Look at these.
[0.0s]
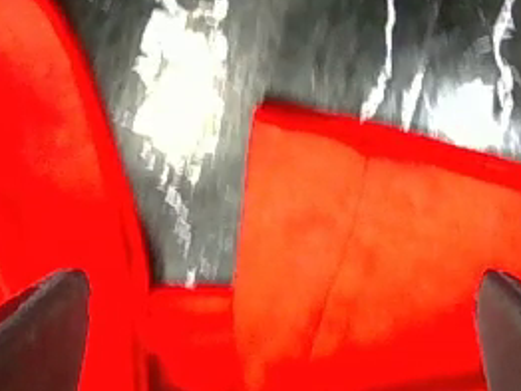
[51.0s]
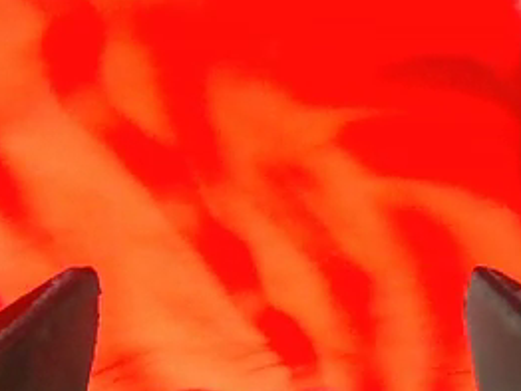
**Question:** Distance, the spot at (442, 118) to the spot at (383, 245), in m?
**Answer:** 0.049 meters

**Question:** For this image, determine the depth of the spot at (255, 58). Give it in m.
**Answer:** 0.199 meters

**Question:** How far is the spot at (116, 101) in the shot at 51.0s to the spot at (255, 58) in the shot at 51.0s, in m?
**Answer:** 0.050 meters

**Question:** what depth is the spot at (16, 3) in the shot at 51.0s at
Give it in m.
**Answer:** 0.218 meters

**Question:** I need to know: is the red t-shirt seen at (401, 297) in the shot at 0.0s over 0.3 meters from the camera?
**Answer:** No

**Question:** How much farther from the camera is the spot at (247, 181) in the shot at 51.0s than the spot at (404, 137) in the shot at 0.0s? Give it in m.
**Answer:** 0.042 meters

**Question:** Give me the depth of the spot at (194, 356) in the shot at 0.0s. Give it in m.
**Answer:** 0.239 meters

